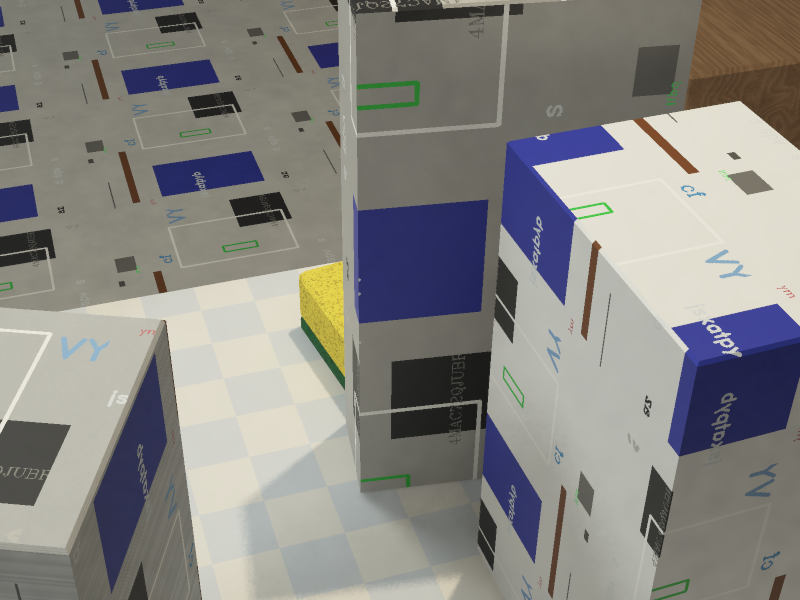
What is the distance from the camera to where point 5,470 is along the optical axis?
0.215m

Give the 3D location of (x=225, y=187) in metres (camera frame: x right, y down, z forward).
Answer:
(-0.300, -0.193, 2.136)

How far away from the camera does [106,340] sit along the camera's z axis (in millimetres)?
243

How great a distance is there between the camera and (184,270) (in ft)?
6.365

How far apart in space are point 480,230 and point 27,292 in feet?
5.330

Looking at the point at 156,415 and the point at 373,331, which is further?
the point at 373,331

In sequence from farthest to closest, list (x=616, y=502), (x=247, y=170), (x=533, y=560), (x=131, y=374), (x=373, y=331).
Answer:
1. (x=247, y=170)
2. (x=373, y=331)
3. (x=533, y=560)
4. (x=616, y=502)
5. (x=131, y=374)

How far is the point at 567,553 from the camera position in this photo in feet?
1.111

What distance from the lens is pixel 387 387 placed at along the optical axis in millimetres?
408

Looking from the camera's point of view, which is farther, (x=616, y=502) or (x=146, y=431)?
(x=616, y=502)

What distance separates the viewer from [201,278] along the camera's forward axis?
1.924 m

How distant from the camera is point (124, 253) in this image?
197.5 cm

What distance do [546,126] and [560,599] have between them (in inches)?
5.31

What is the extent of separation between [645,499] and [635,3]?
0.138 meters

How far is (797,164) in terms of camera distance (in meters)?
0.314

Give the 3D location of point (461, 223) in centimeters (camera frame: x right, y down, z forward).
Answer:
(1.9, -2.3, 37.4)

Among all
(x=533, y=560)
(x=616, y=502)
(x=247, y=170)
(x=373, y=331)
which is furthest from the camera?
(x=247, y=170)

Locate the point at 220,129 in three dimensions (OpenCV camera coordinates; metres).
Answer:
(-0.332, -0.315, 2.296)

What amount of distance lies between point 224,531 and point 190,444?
0.149 ft

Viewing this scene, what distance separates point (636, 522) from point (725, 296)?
60 mm

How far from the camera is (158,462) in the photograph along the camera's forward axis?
252 mm

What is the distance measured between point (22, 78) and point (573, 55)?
7.472ft

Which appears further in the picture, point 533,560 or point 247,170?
point 247,170
